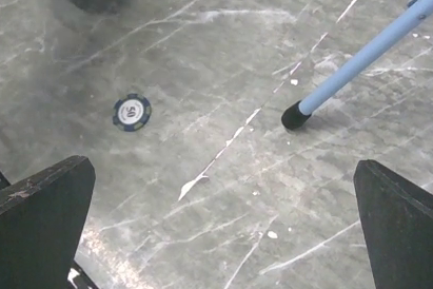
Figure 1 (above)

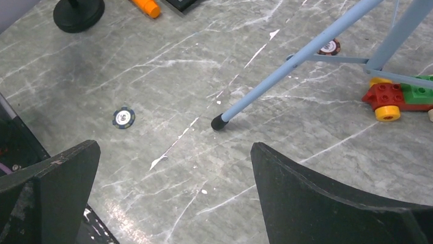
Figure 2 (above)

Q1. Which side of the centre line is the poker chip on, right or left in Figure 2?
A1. left

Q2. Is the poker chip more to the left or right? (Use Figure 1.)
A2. left

